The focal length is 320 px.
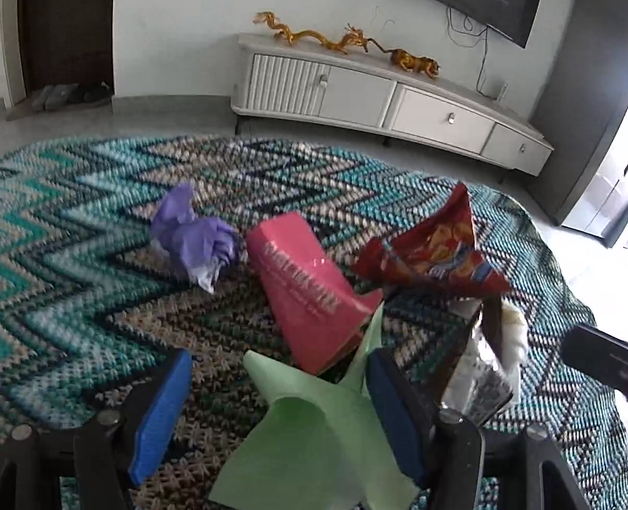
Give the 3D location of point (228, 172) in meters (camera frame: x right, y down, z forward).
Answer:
(-0.064, -0.063, 0.232)

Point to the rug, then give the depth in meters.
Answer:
(23, 251), 0.140 meters

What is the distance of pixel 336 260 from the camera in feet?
0.648

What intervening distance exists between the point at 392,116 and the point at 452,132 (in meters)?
0.340

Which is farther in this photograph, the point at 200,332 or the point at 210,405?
the point at 200,332

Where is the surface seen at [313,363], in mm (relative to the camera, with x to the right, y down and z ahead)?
(0, 48, 138)

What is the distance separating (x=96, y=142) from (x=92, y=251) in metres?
0.133

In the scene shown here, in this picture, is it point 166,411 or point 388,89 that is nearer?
point 166,411

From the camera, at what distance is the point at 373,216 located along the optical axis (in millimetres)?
237

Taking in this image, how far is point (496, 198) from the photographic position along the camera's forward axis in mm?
319

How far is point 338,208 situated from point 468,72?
5.750 ft

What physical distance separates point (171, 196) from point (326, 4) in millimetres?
1402

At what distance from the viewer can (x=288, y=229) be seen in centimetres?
16.0

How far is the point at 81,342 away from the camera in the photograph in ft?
0.392

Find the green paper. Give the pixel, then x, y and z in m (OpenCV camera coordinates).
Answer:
(310, 444), at (0.000, 0.068, 0.101)

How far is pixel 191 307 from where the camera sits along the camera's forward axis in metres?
0.151

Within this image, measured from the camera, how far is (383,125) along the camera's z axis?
1302mm

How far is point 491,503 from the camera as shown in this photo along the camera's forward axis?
0.356 ft

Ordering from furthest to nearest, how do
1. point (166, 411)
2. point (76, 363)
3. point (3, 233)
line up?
point (3, 233) → point (76, 363) → point (166, 411)
